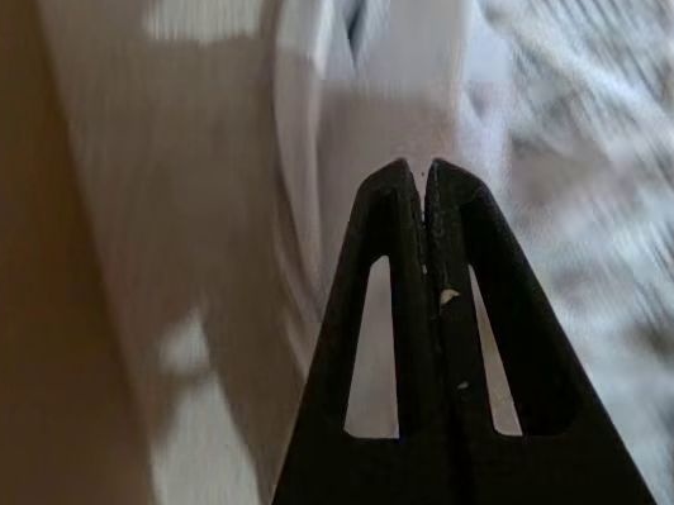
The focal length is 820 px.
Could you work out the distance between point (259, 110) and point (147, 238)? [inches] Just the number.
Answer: 2
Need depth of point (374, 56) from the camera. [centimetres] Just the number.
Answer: 17
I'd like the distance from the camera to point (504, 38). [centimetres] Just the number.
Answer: 16
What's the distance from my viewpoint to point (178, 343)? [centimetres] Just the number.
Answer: 23
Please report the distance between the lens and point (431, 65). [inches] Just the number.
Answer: 6
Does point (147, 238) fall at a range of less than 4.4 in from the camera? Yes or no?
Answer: No
